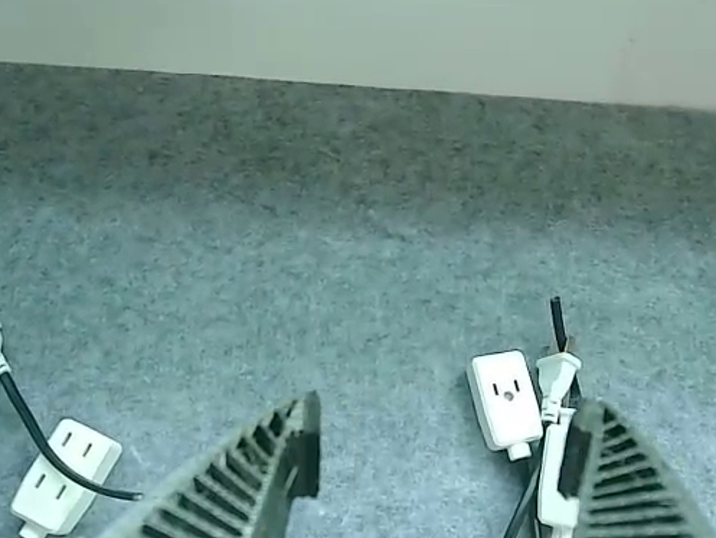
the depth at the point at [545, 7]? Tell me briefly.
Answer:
About 16 inches from the camera.
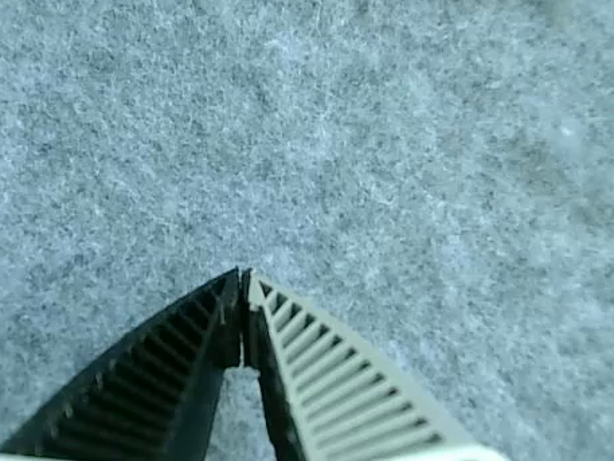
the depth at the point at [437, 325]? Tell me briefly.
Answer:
About 5 inches from the camera.
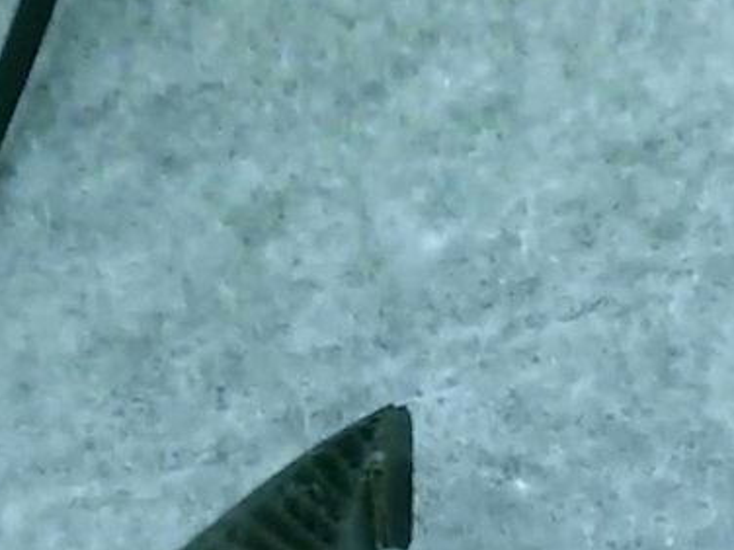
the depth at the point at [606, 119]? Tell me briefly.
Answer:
About 5 inches from the camera.
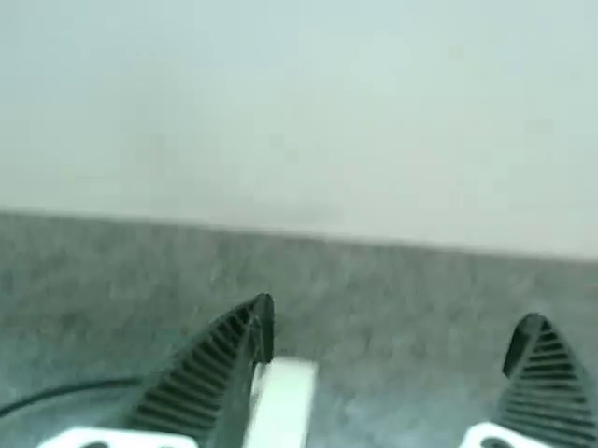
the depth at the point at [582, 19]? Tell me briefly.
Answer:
About 7 inches from the camera.
